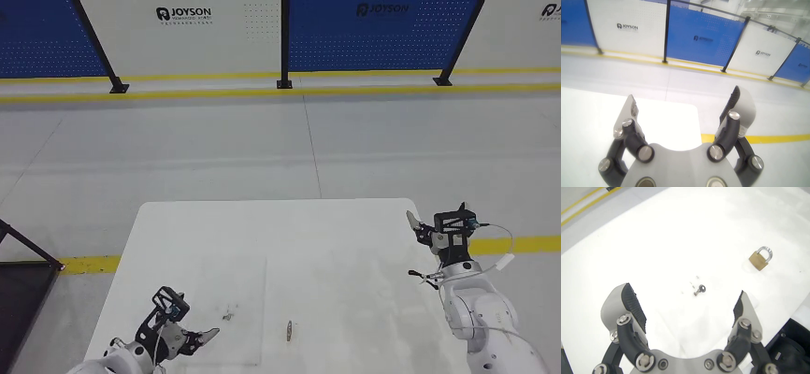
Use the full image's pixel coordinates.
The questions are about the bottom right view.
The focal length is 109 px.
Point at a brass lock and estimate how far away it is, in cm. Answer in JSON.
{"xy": [759, 260], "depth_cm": 26.7}
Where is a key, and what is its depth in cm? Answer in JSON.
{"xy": [701, 289], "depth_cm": 27.2}
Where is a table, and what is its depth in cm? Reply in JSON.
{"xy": [654, 235], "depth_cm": 34.1}
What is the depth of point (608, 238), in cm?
34.9
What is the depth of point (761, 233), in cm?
32.5
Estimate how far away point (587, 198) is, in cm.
136.1
